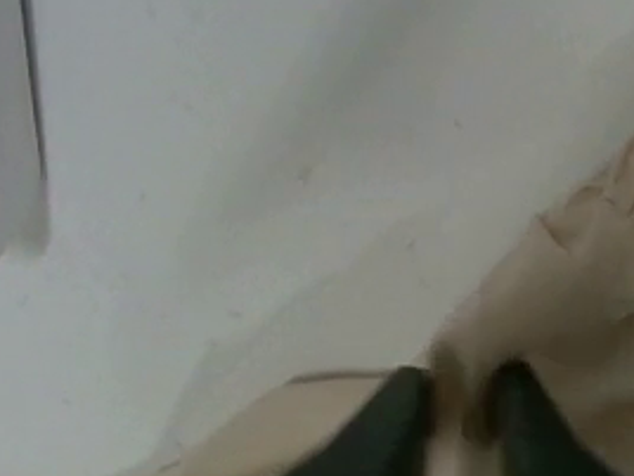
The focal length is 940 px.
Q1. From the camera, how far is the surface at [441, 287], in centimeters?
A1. 18.9 centimeters

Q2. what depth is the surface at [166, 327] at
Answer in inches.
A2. 9.6 inches

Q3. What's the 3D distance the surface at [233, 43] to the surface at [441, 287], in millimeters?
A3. 64 millimeters

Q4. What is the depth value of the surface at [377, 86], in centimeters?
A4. 17.8 centimeters

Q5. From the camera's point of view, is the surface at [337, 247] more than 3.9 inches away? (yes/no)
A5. yes

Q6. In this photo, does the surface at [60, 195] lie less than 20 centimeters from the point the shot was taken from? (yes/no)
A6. no

